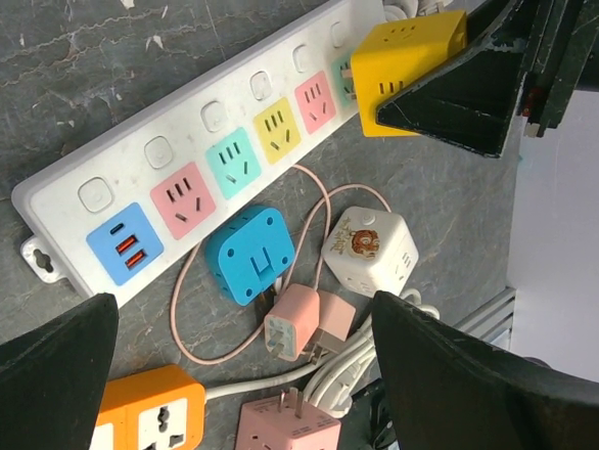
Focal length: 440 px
Q1. If the camera image were flipped horizontally, on which side of the yellow cube adapter at <405, 48> would the white power strip at <122, 205> appear, right or left?
A1. Right

Q2. After releasing the white power strip at <122, 205>, which way in the camera image should the wrist move to get to the yellow cube adapter at <405, 48>, right or left?
A2. Right

